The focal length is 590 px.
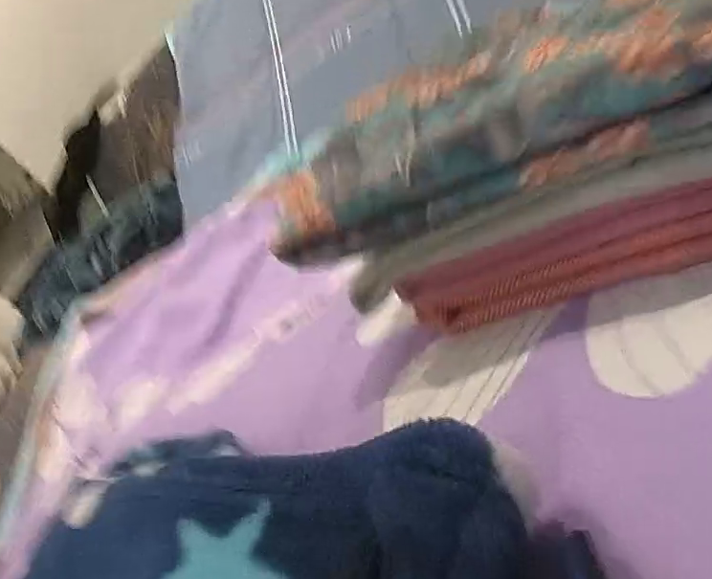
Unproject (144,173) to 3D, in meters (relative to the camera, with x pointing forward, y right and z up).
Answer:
(1.279, -0.487, 0.276)

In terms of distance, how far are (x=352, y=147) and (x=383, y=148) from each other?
1.7 cm

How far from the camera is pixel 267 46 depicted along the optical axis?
0.908m

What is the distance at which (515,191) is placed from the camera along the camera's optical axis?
0.470ft

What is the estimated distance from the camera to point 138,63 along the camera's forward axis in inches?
47.35

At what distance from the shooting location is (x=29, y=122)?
1654mm

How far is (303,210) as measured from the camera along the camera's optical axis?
19.2 cm

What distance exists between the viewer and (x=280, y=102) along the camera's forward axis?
0.882m

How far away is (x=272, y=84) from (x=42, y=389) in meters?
0.587

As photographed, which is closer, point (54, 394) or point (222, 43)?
point (54, 394)

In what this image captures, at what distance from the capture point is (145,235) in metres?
1.145

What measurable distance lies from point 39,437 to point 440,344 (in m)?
0.776

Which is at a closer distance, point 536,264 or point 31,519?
point 536,264

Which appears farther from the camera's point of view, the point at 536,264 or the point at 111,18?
the point at 111,18

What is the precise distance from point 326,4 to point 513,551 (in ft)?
2.862

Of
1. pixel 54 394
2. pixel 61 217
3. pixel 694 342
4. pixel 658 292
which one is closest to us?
pixel 694 342

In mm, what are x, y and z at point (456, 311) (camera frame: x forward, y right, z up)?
(187, 32, -7)

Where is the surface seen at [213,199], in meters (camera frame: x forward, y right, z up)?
(0.964, -0.239, 0.154)

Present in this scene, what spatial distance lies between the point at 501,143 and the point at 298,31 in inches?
32.42

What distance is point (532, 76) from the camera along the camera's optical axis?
0.151m

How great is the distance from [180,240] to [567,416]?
1.107m

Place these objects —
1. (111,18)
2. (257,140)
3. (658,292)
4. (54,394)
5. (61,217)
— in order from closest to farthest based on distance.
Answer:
1. (658,292)
2. (54,394)
3. (257,140)
4. (111,18)
5. (61,217)

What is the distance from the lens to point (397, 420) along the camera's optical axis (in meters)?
0.194
